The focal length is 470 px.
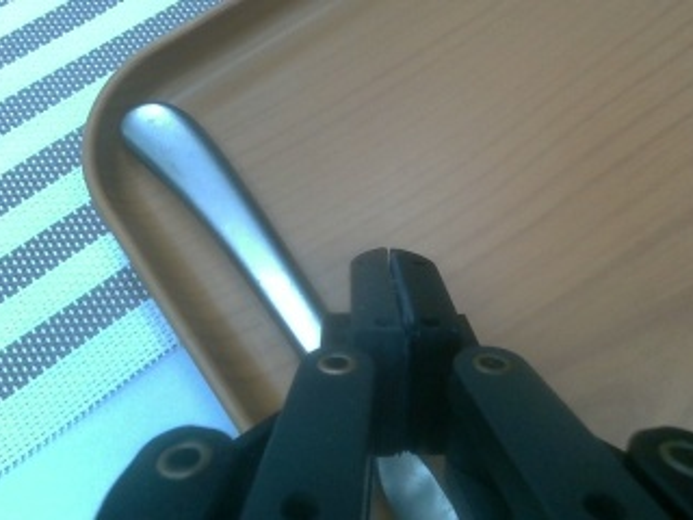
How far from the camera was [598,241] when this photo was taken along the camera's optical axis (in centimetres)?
12.0

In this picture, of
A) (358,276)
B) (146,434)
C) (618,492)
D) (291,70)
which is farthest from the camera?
(291,70)

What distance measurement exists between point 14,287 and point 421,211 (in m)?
0.108

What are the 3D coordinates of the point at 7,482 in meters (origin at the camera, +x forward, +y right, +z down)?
(0.108, -0.079, 0.052)

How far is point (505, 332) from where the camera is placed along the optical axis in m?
0.114

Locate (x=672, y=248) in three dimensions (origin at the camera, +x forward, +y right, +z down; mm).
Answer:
(119, 83, -3)

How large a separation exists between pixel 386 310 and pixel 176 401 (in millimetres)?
64

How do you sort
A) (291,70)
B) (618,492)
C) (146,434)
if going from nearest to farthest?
(618,492) < (146,434) < (291,70)

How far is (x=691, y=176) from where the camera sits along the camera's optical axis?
0.125 meters

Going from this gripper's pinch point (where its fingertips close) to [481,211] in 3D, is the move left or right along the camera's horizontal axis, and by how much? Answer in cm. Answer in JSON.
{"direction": "right", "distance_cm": 2.7}

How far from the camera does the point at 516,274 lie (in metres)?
0.118

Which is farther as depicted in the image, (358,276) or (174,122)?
(174,122)

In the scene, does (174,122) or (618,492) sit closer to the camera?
(618,492)

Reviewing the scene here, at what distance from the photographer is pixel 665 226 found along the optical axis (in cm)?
12.1

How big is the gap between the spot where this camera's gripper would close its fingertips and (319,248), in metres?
0.020

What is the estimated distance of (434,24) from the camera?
0.456 feet

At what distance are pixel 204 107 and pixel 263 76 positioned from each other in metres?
0.019

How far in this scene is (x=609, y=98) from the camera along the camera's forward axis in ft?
0.431

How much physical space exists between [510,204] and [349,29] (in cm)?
7.0

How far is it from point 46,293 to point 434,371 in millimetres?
102

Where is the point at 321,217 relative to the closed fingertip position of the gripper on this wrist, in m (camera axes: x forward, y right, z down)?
(0.009, -0.015, -0.019)

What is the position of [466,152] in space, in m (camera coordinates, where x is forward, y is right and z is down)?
(0.127, 0.032, -0.029)

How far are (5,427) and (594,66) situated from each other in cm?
18.2

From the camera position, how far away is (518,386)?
0.067 m

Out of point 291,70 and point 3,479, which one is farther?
point 291,70

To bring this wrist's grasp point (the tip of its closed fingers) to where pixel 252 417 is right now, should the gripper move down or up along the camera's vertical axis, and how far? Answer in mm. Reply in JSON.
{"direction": "down", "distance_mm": 23}

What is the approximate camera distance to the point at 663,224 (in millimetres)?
121
